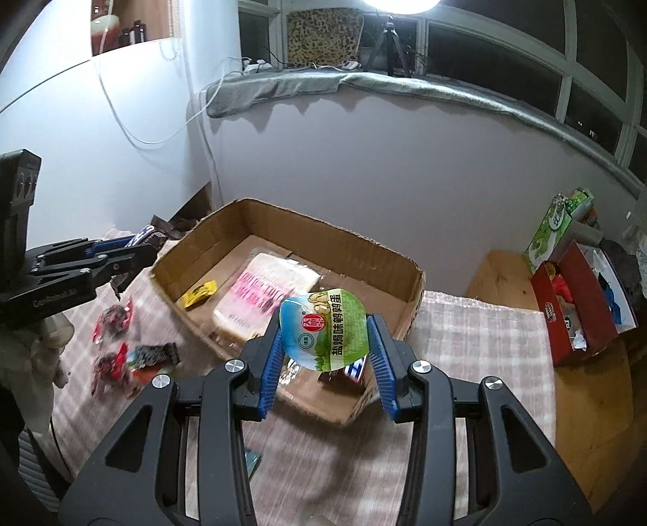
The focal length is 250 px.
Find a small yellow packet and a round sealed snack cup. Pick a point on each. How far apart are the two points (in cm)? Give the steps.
Small yellow packet: at (200, 293), depth ≈ 26.6 cm
Round sealed snack cup: at (323, 333), depth ≈ 10.9 cm
Offset in the image plane ≈ 14.5 cm
Depth offset = 26.6 - 10.9 = 15.7 cm
Total distance = √(offset in the image plane² + depth offset²) = √(14.5² + 15.7²) = 21.4 cm
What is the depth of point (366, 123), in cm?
54.0
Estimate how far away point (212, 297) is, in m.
0.274
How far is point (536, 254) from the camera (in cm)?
57.2
